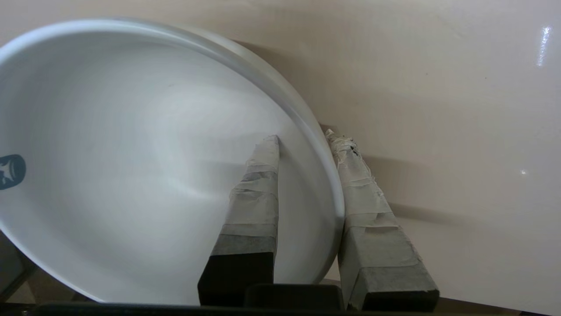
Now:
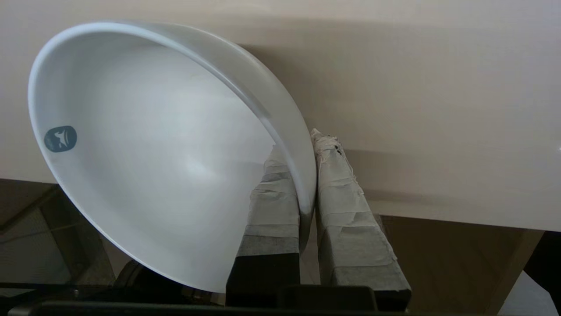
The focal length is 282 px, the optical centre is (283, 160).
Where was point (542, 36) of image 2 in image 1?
out of view
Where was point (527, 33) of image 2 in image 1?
out of view
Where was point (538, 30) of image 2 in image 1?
out of view
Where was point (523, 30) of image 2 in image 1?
out of view
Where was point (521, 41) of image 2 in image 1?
out of view
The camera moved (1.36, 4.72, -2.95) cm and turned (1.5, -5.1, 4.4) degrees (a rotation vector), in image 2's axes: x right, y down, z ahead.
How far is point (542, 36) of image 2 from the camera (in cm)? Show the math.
Match in image 1: out of view, so can't triangulate
Depth ≈ 13.5 cm
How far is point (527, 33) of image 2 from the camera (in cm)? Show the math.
Match in image 1: out of view, so can't triangulate
Depth ≈ 13.5 cm
